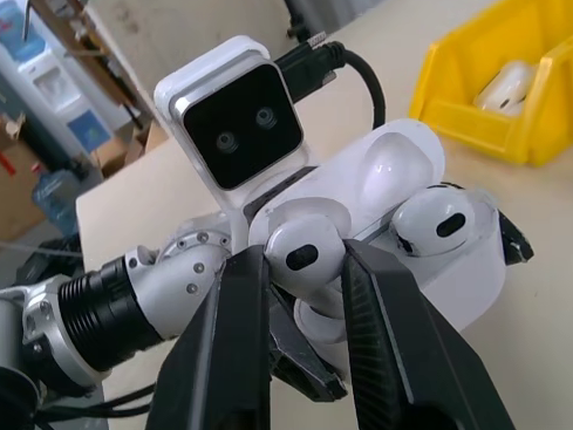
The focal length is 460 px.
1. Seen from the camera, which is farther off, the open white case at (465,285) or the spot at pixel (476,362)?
The open white case at (465,285).
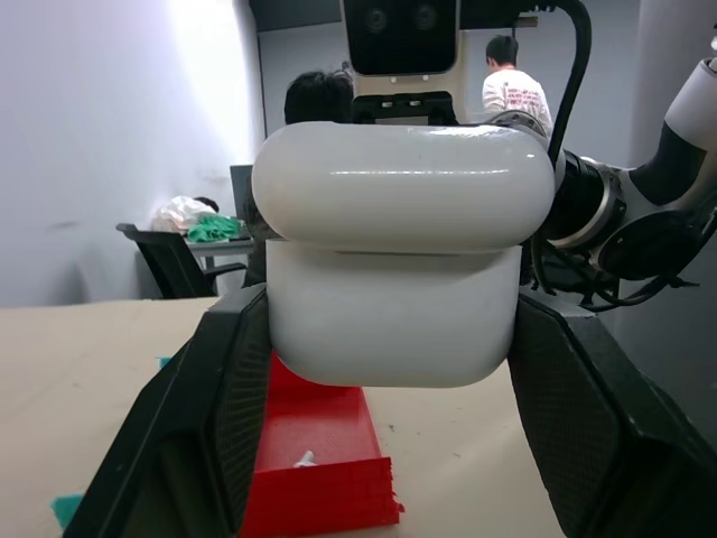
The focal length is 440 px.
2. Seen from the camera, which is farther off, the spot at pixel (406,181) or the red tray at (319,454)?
The red tray at (319,454).
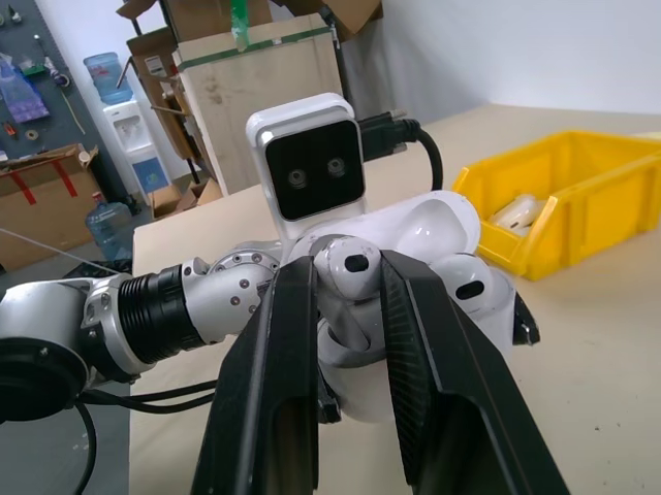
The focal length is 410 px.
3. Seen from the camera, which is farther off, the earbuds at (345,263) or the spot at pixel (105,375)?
The spot at pixel (105,375).
